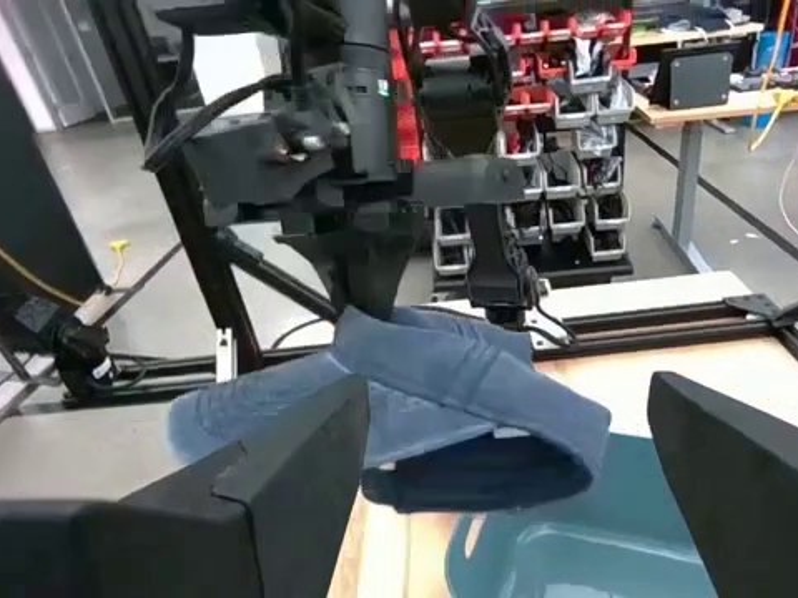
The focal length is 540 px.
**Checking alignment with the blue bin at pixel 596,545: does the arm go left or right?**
Right.

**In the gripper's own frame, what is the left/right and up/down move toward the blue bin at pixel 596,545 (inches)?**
Right 4.8 inches, down 12.8 inches.

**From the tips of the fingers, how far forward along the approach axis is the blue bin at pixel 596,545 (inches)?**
About 11.2 inches.

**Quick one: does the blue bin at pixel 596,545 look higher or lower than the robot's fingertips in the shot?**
Lower.

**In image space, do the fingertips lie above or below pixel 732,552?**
Above.

